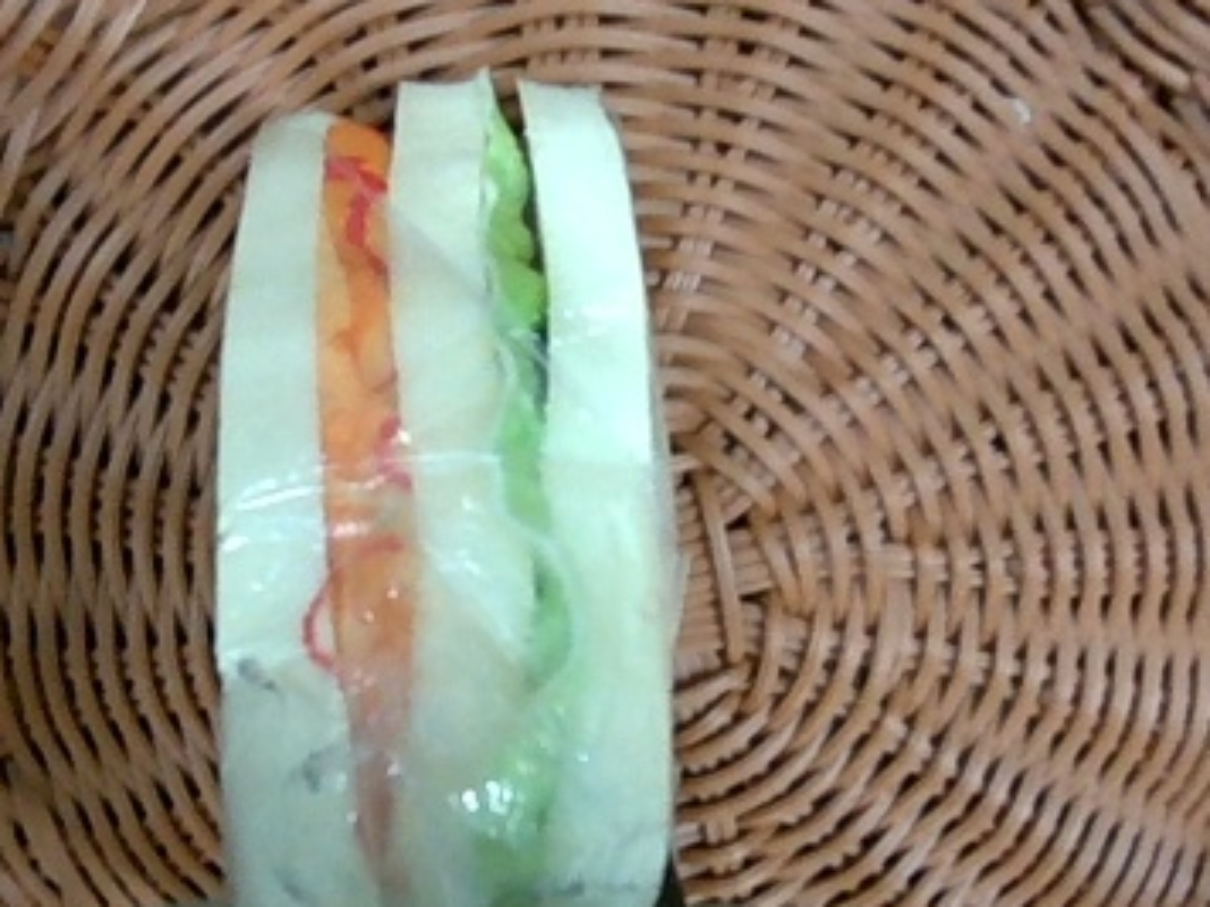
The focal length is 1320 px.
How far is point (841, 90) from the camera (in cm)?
19.5
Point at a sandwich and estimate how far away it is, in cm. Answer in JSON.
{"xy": [440, 613], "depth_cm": 12.5}
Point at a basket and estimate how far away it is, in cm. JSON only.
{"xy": [1119, 443], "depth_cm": 19.8}
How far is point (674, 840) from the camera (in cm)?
20.3
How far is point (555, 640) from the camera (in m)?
0.127
